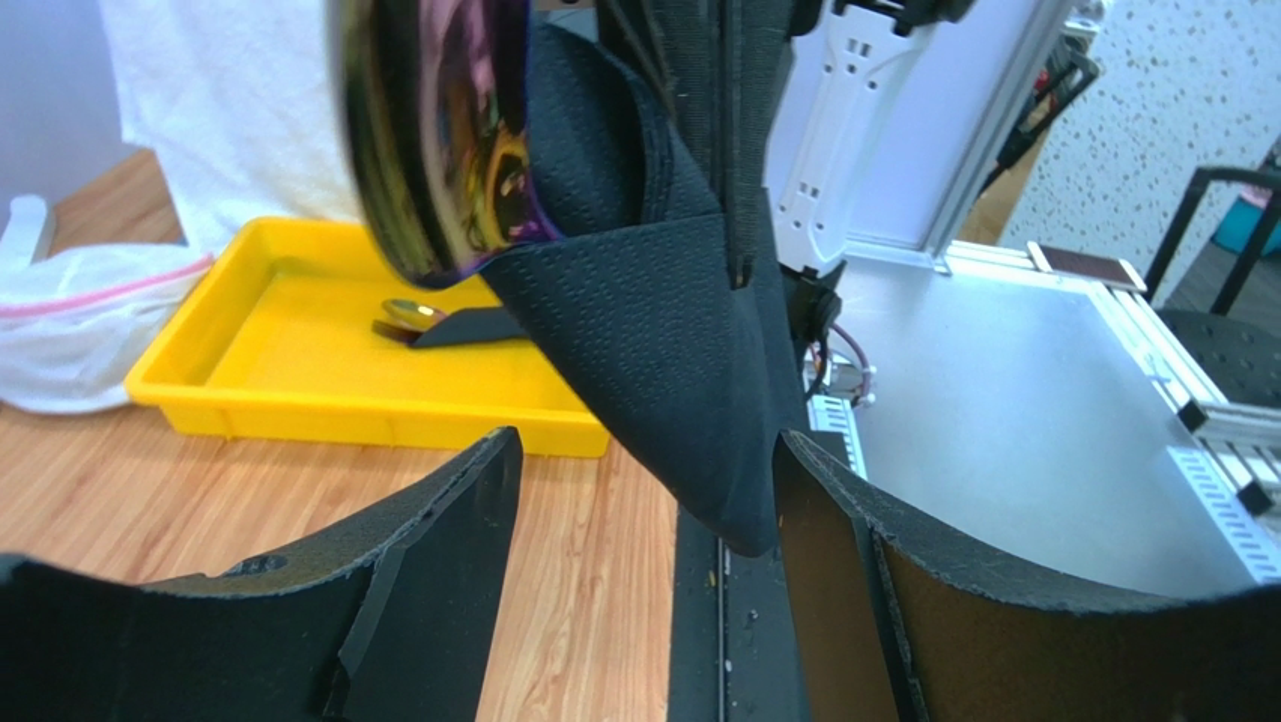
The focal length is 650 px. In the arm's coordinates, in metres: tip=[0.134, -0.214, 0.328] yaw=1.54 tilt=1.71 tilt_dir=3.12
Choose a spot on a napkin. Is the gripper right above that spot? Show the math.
Napkin: pixel (663, 288)
Where the gripper would land: (645, 447)
Offset right in the image ≈ -0.002 m
Offset up in the image ≈ -0.008 m, ignoring height (the point only appears above the landing spot because of the viewpoint)
Image right, in the arm's axes = (cos(yaw), sin(yaw)) = (cos(1.54), sin(1.54)) = (0.031, 1.000)
Image up, in the arm's axes = (-sin(yaw), cos(yaw)) = (-1.000, 0.031)
Move = offset right × image right + offset up × image up = -0.002 × (0.031, 1.000) + (-0.008) × (-1.000, 0.031) = (0.008, -0.002) m
Goal = tip + move = (0.134, -0.214) + (0.008, -0.002) = (0.142, -0.216) m
Distance to move = √(0.008² + (-0.002)²) = 0.008 m
Lined up (within 0.02 m)? 0.008 < 0.02, so yes
